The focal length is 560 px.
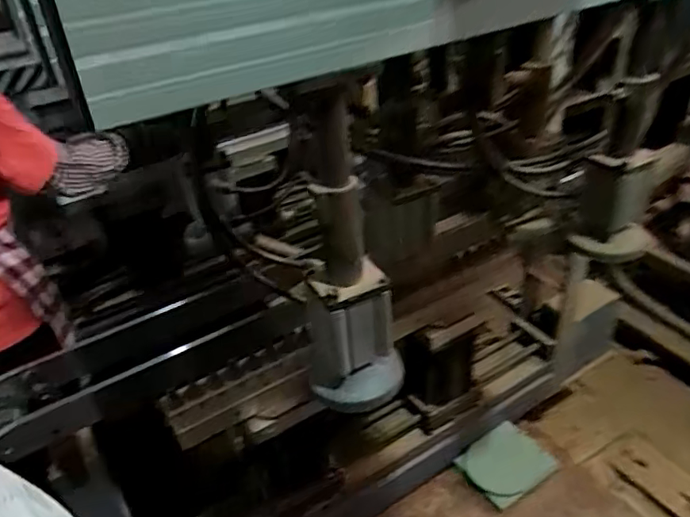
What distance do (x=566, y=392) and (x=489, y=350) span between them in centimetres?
50.3

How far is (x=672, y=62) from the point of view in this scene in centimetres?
87.4

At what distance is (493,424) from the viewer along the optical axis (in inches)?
50.52

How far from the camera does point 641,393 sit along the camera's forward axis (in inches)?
68.29

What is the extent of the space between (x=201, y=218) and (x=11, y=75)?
3.245 feet

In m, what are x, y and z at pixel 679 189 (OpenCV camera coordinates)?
(1.238, -0.257, 2.083)

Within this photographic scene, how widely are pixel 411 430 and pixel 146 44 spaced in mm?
982

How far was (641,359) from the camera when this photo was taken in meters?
1.77

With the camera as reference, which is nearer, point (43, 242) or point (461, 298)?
point (461, 298)

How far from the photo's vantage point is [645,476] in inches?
55.72

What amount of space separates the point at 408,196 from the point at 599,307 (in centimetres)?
91.9

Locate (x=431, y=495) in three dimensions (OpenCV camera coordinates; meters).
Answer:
(0.183, 0.499, 1.182)

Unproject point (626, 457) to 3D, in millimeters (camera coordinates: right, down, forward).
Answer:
(727, 512, 1451)

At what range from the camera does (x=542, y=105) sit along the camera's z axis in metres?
0.76

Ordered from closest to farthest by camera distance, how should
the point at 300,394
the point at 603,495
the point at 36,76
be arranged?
the point at 300,394 → the point at 603,495 → the point at 36,76

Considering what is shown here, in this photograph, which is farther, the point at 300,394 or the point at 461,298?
the point at 461,298

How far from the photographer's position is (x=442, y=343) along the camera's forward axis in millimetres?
1018

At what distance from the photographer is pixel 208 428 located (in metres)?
0.83

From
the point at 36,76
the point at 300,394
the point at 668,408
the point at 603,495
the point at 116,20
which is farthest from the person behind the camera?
the point at 668,408

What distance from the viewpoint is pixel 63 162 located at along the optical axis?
1.09 meters

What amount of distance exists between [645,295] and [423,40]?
1.56 metres

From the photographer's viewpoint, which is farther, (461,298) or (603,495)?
(603,495)

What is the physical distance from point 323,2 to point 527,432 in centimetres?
114.3
